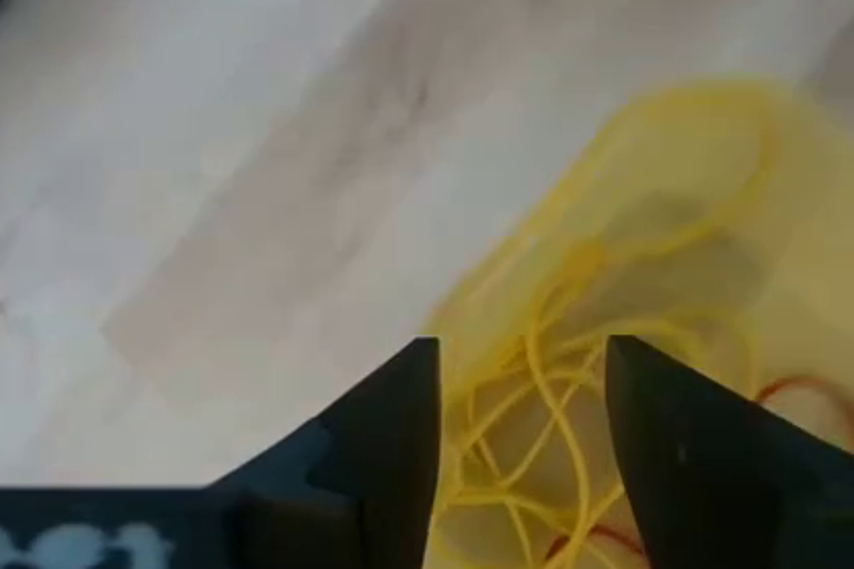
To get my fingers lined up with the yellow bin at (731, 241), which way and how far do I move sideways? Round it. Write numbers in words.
six centimetres to the right

